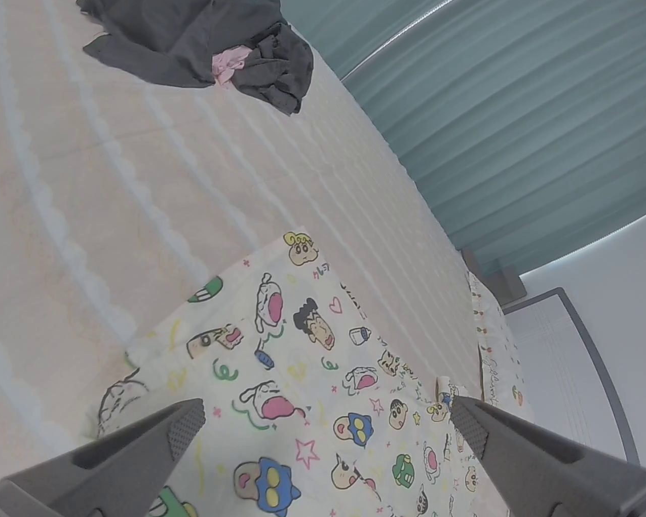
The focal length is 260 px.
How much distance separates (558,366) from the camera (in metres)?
0.840

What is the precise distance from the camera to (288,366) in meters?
0.230

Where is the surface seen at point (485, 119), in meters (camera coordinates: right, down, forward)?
(0.876, -0.766, 1.197)

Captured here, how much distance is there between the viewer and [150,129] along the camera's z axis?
9.04 inches

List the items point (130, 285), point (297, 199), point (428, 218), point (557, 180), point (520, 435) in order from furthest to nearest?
1. point (557, 180)
2. point (428, 218)
3. point (297, 199)
4. point (130, 285)
5. point (520, 435)

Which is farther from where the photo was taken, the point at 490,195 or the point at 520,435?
the point at 490,195

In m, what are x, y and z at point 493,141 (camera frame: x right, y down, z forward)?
(0.941, -0.660, 1.233)

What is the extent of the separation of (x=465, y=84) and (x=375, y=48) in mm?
521

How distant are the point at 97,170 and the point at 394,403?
1.380 ft

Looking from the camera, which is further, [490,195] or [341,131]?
[490,195]

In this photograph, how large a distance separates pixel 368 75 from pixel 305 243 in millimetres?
1426

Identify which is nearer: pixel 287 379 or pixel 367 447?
pixel 287 379

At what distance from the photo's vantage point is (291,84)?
1.574 feet

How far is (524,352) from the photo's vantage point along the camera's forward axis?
1015 millimetres

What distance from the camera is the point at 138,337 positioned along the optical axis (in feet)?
0.486

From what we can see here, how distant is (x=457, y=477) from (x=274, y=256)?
1.661ft

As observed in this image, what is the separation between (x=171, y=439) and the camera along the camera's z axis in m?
0.069

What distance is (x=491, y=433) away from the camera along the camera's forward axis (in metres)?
0.060

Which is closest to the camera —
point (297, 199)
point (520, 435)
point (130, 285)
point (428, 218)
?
point (520, 435)

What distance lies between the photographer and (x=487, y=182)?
135.6 cm

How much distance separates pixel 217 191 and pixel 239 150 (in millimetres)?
92

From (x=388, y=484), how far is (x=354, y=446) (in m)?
0.086

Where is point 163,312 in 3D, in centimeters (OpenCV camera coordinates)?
(-11.6, 3.8, 17.0)
